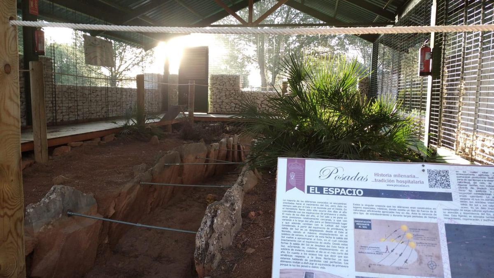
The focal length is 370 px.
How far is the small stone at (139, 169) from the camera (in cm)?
494.1
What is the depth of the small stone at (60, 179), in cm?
427.3
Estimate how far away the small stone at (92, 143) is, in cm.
634.8
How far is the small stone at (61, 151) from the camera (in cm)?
559.4
